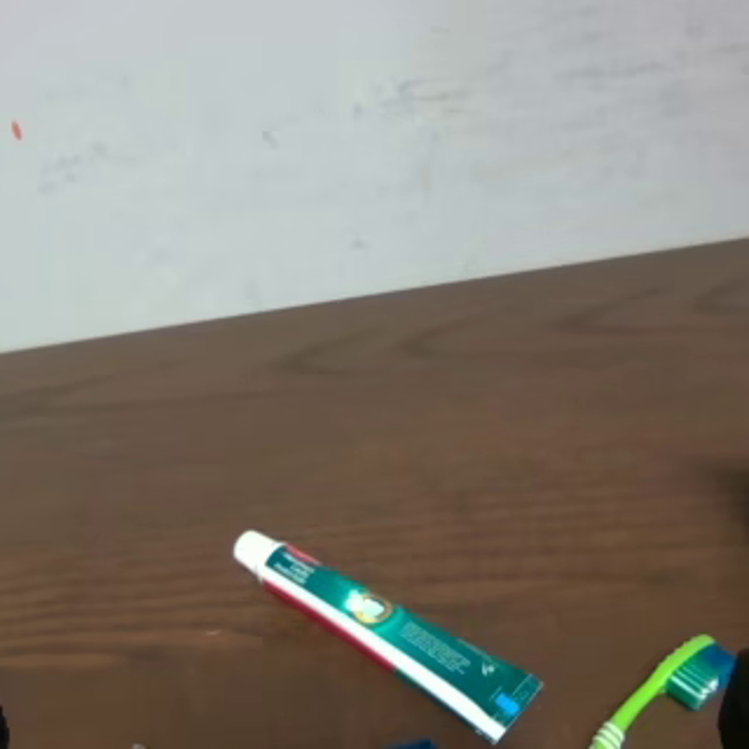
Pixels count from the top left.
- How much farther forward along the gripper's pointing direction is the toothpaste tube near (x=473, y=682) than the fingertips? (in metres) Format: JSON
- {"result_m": 0.137}
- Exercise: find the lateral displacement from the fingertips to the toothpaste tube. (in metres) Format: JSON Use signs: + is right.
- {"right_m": 0.048}
